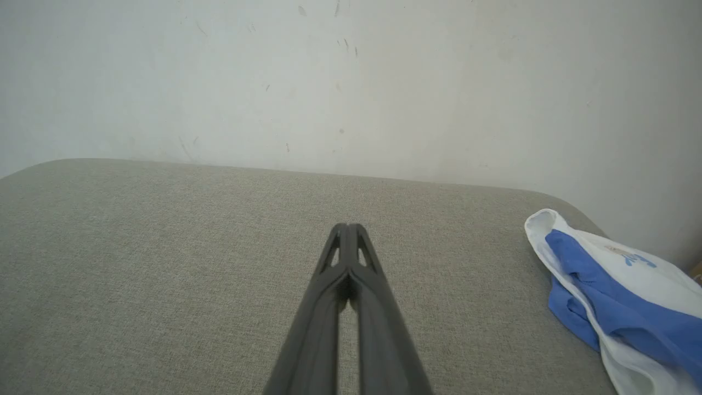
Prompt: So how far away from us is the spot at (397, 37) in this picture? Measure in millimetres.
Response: Roughly 463 millimetres from the viewpoint.

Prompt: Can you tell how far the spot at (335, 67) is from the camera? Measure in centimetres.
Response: Approximately 50.4 centimetres.

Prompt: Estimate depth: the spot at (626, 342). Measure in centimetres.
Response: It's 19.7 centimetres away.

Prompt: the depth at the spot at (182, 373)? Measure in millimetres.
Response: That's 192 millimetres.

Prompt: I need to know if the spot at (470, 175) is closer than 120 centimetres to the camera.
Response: yes

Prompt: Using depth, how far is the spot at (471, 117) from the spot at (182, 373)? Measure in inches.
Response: 22.3 inches or so.

